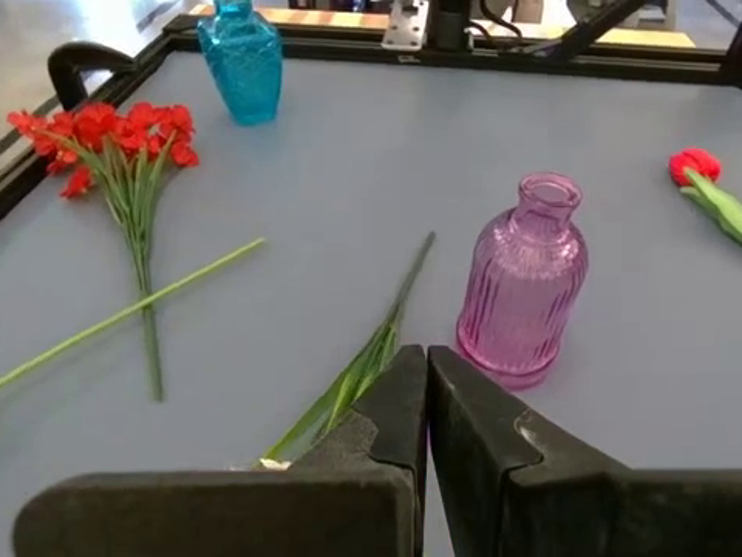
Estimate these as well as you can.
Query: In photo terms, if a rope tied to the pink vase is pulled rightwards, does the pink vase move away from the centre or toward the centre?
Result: away from the centre
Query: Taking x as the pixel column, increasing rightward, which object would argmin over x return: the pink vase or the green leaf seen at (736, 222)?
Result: the pink vase
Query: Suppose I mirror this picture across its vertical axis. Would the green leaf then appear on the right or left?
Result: left
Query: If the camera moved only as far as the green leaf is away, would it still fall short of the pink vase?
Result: no
